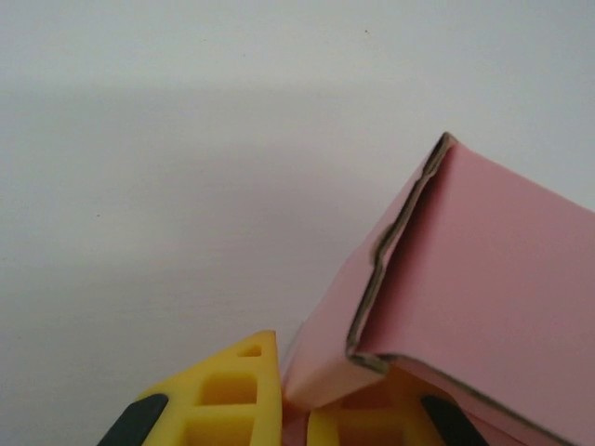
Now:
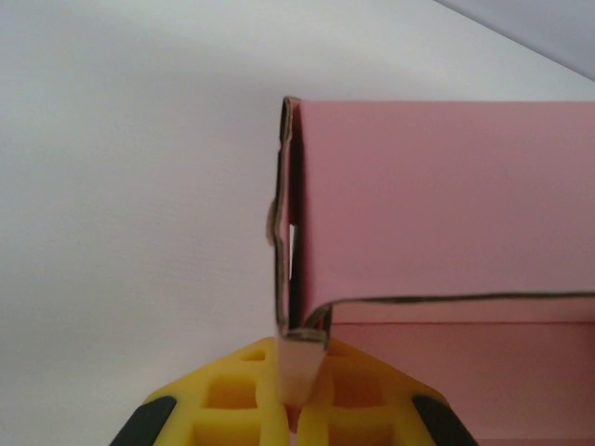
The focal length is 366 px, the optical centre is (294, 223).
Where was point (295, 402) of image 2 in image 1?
on the gripper
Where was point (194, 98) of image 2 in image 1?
[127, 73]
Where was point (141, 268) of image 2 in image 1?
[81, 278]
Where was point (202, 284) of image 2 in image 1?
[163, 283]
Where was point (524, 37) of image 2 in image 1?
out of view
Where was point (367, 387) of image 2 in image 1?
on the gripper
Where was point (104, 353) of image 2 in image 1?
[40, 396]
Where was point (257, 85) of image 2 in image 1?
[202, 42]
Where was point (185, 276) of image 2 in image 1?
[139, 277]
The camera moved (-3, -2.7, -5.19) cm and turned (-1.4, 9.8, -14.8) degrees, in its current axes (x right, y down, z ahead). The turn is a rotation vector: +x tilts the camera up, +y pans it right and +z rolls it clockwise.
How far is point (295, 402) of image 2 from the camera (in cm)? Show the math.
Match in image 1: it moves with the camera, so can't triangulate
Estimated depth ≈ 6.8 cm
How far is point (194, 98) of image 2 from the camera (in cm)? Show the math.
Match in image 1: (127, 73)
Lens distortion: small
Without the rotation = (127, 73) rotated by (1.4, -9.8, 14.8) degrees = (94, -2)
Parallax in x = 94 - 194 = -100 px
Pixels from centre = 94 - 294 = -200 px
Depth = (focal length · move right - pixels from centre · move ahead) / parallax = (366 · (-3) - (-200) · (-5.19)) / (-100) = (-1098 - 1038) / (-100) = -2136 / (-100) = 21.4 cm
